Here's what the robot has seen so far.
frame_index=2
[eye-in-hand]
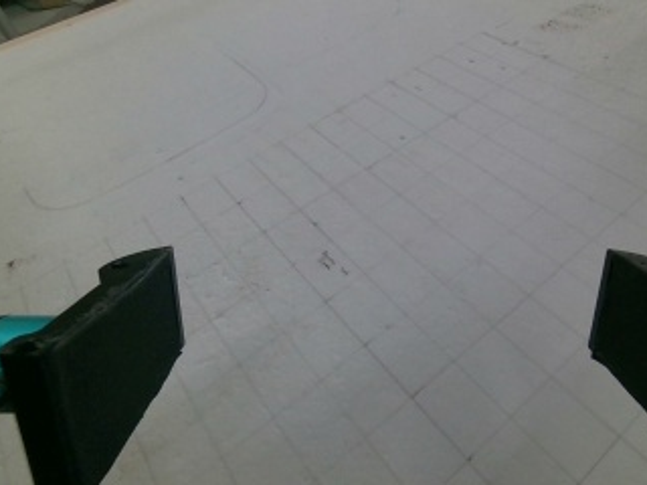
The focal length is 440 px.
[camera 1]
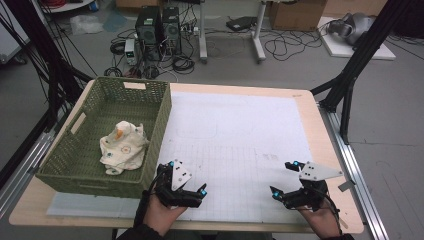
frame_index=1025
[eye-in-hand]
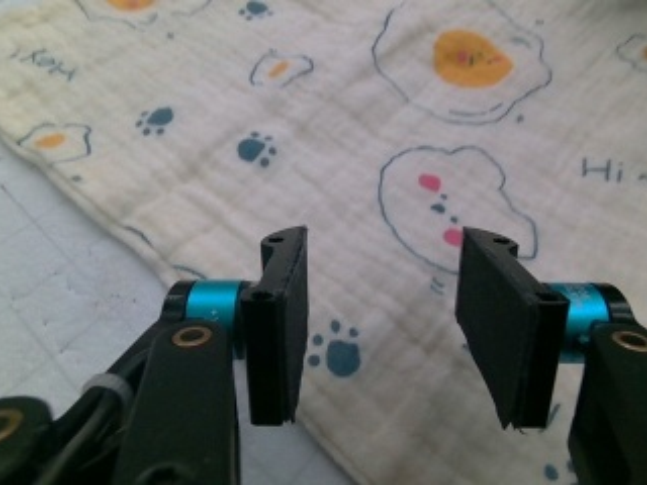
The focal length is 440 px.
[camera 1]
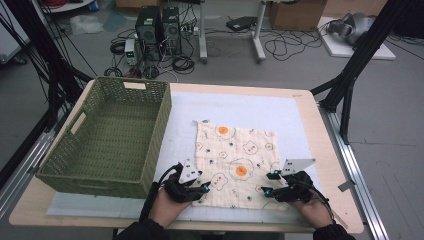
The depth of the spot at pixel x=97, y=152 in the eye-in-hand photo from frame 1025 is 7 inches.
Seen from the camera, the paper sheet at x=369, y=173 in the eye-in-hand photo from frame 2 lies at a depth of 8 inches.
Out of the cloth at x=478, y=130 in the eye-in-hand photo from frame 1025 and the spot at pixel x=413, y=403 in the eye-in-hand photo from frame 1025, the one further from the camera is the cloth at x=478, y=130 in the eye-in-hand photo from frame 1025.
